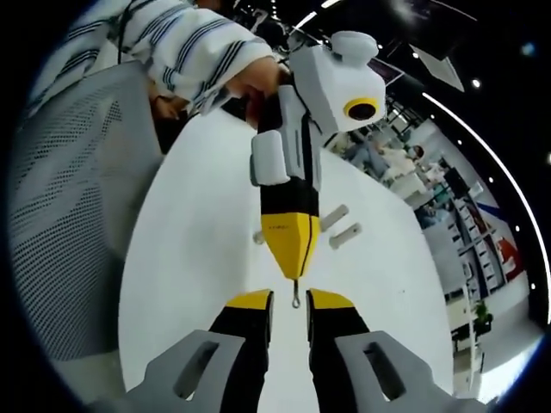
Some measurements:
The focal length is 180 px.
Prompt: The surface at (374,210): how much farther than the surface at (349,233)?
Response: 241 mm

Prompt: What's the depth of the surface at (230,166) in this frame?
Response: 301 mm

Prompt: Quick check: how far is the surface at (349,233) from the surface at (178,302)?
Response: 274 mm

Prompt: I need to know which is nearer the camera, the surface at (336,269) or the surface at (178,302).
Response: the surface at (178,302)

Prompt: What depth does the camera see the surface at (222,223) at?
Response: 235 mm

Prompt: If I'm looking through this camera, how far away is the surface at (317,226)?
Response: 140 mm

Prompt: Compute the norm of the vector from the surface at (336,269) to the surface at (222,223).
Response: 205 mm

